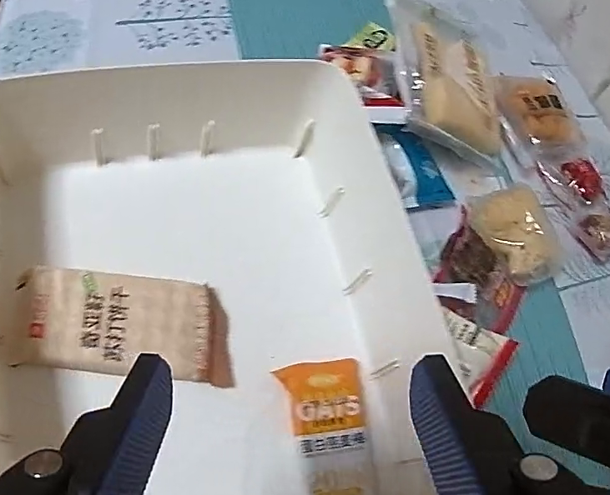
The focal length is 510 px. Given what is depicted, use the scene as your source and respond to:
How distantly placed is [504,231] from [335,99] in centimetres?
17.1

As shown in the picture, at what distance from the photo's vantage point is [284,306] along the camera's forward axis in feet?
1.078

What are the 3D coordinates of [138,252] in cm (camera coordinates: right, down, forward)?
(-10.6, 0.3, 31.7)

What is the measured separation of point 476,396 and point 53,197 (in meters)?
0.307

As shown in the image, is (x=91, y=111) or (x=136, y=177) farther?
(x=136, y=177)

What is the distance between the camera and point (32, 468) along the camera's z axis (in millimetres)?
72

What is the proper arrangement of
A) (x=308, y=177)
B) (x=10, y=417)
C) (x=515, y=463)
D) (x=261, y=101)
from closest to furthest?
(x=515, y=463) → (x=10, y=417) → (x=261, y=101) → (x=308, y=177)

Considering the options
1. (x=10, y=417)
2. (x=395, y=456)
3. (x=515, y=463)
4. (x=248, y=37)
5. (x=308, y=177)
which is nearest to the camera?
(x=515, y=463)

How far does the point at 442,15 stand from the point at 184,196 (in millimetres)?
280

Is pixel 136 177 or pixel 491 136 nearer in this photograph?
pixel 136 177

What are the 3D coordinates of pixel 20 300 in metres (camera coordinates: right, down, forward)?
(-0.167, 0.032, 0.269)

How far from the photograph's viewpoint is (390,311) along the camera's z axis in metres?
0.298

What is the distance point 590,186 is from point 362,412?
322 mm

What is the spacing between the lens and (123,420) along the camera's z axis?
0.089 m

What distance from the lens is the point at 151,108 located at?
0.310 metres

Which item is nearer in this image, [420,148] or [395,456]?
[395,456]

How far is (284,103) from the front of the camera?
0.341 meters

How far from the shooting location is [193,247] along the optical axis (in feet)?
1.081

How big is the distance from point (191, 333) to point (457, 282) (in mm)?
187

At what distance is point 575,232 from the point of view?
17.46 inches

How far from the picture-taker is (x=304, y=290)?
1.108ft

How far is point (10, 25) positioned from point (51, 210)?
8.23 inches

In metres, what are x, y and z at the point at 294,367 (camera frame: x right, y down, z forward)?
(-0.006, 0.073, 0.305)
